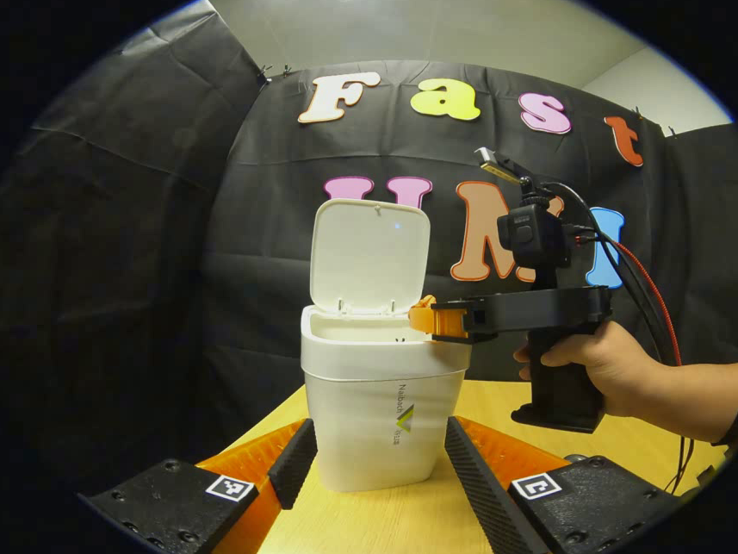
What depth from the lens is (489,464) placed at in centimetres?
7.8

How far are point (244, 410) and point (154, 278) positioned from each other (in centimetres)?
68.8

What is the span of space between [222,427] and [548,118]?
1.79 metres

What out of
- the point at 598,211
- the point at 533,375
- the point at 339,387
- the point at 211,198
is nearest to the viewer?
the point at 533,375

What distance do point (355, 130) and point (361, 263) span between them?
595 millimetres

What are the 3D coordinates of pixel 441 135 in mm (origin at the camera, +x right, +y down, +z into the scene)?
(209, -484, 694)

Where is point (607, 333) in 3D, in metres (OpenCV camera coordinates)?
(0.159, 0.039, 0.126)

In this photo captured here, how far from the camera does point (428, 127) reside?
70.3 centimetres

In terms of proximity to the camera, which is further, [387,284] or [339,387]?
[387,284]

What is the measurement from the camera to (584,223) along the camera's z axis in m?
0.60

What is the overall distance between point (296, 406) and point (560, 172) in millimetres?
998

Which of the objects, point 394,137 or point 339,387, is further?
point 394,137

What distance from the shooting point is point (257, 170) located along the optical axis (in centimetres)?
80.3

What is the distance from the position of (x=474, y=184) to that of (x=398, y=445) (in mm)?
661

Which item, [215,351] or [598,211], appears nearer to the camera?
[598,211]

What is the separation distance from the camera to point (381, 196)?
0.72m

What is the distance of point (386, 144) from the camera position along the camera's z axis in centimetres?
72.3

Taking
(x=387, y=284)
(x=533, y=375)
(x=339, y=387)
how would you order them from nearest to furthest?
(x=533, y=375)
(x=339, y=387)
(x=387, y=284)

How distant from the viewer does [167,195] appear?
55.8 centimetres

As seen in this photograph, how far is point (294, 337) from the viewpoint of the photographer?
2.622 feet

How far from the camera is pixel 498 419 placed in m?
0.48

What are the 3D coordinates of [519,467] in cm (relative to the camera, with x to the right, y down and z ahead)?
(5.9, 8.5, 7.0)

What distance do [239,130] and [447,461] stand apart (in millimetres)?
1279
